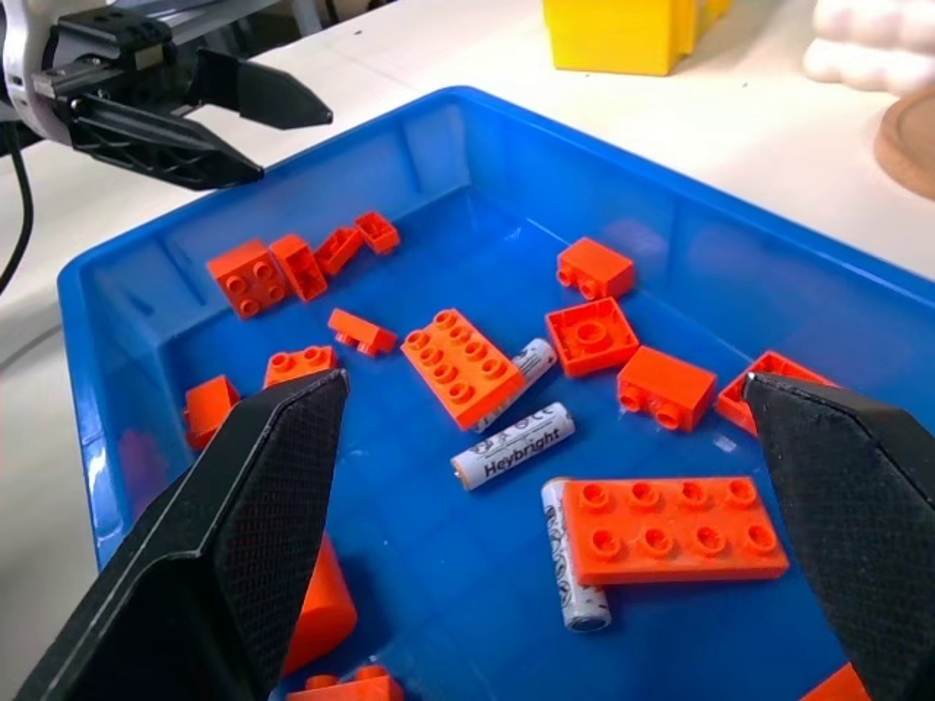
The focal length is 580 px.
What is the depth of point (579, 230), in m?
0.28
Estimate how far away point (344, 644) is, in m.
0.18
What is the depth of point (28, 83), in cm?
22.9
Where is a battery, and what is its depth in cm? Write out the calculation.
Position in the image: (533, 434)
Edge pixels: (458, 475), (568, 415)
Size in the image = sqrt((568 - 458)**2 + (475 - 415)**2) = 125 px
Real size ~ 4.6 cm
Depth = focal length * real size / size in the image = 580 * 4.6 / 125 = 21.3 cm
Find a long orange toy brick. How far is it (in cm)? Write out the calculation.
Position in the image: (699, 529)
Edge pixels: (569, 533), (774, 528)
Size in the image = sqrt((774 - 569)**2 + (533 - 528)**2) = 205 px
Real size ~ 5.9 cm
Depth = focal length * real size / size in the image = 580 * 5.9 / 205 = 16.7 cm
